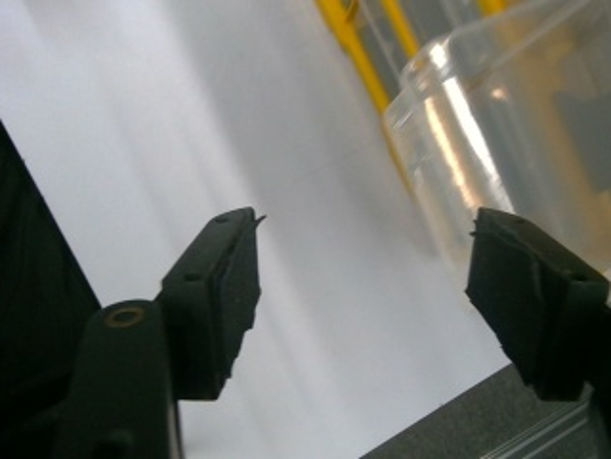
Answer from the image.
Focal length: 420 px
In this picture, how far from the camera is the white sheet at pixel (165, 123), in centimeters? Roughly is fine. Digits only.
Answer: 41
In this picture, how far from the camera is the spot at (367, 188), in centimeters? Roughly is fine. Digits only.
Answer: 43
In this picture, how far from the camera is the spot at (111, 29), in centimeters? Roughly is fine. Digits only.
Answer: 40
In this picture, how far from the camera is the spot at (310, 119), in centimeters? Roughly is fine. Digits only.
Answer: 42
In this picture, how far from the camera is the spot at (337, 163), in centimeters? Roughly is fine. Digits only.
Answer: 42
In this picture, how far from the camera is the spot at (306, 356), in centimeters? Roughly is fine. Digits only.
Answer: 42
